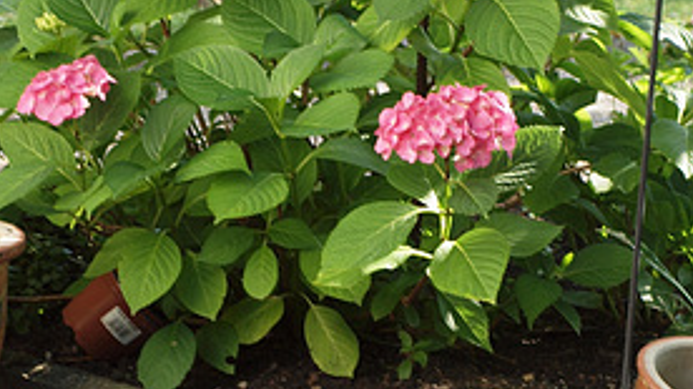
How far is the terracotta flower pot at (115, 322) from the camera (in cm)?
427.3
